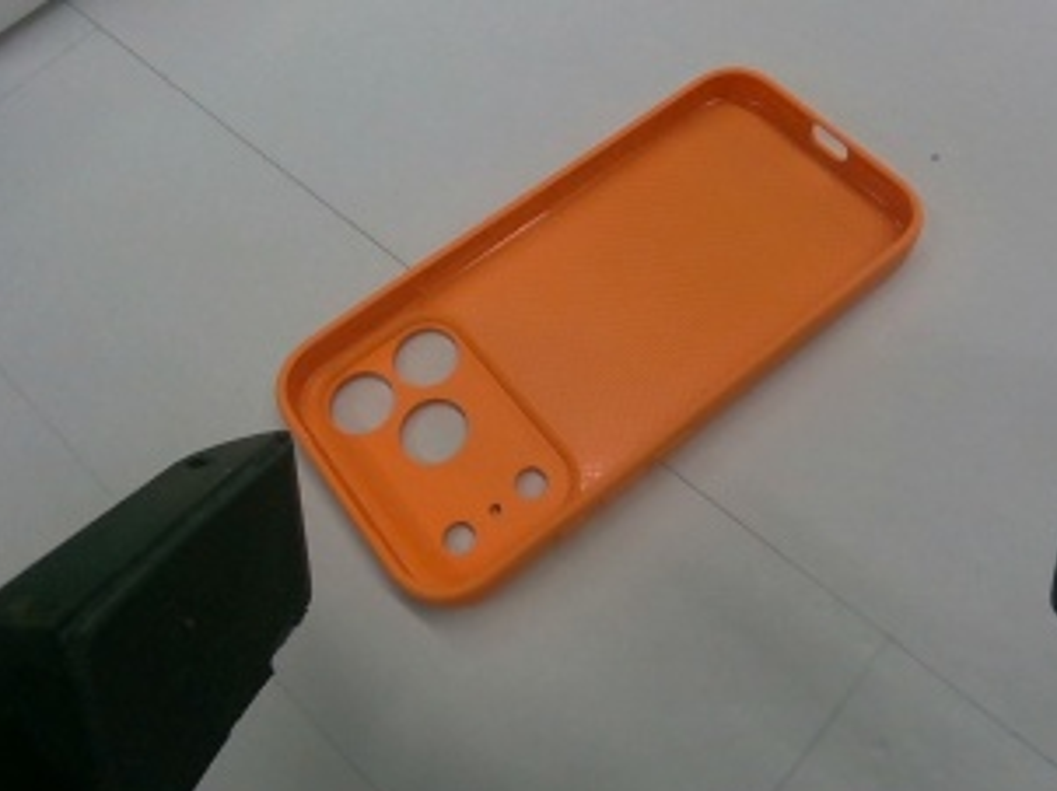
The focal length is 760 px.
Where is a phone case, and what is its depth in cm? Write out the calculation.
Location: (603, 323)
Edge pixels: (344, 509), (830, 126)
Size in the image = √((830 − 344)² + (509 − 126)²) = 619 px
Physical size ≈ 16.0 cm
Depth = focal length × physical size / size in the image = 760 × 16.0 / 619 = 19.6 cm
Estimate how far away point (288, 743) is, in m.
0.161
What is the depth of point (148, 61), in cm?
24.3
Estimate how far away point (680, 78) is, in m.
0.222
